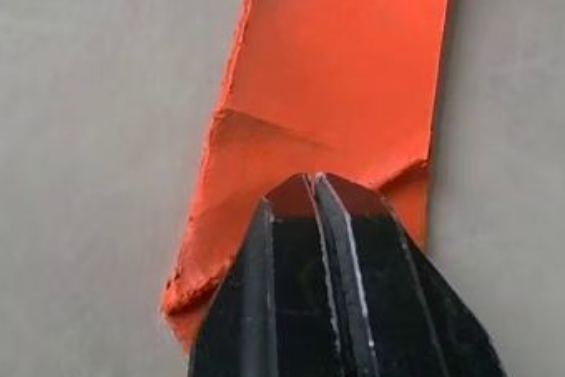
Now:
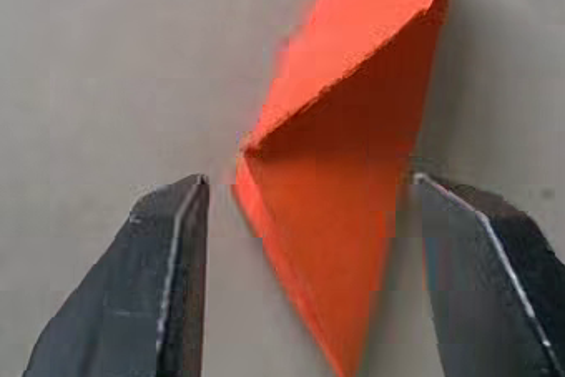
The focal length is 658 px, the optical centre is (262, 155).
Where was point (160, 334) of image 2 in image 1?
on the gripper
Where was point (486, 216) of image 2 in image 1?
on the gripper
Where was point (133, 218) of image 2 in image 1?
on the gripper
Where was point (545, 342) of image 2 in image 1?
on the gripper
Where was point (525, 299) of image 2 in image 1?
on the gripper
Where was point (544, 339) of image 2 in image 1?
on the gripper
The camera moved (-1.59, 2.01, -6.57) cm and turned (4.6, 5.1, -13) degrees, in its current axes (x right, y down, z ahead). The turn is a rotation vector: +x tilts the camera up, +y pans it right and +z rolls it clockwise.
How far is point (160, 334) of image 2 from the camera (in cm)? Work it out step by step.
Match in image 1: it moves with the camera, so can't triangulate
Depth by eye ≈ 6.2 cm
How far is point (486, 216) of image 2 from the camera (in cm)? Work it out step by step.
Match in image 1: it moves with the camera, so can't triangulate
Depth by eye ≈ 7.5 cm
